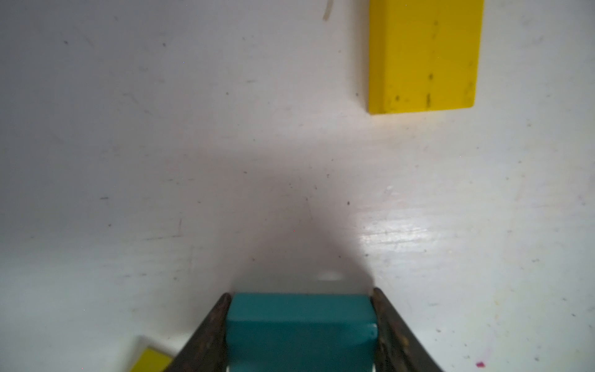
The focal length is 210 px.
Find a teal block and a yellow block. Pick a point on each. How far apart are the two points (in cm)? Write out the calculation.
Teal block: pixel (288, 332), depth ~ 7.7 cm
Yellow block: pixel (424, 34), depth ~ 5.7 cm
Gap in the image plane ~ 9.8 cm
Depth gap = 7.7 - 5.7 = 2.0 cm
Total distance = sqrt(gap in the image plane**2 + depth gap**2) = sqrt(9.8**2 + 2.0**2) = 10.0 cm
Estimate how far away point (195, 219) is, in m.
0.083
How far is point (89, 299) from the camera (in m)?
0.091
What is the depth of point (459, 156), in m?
0.074
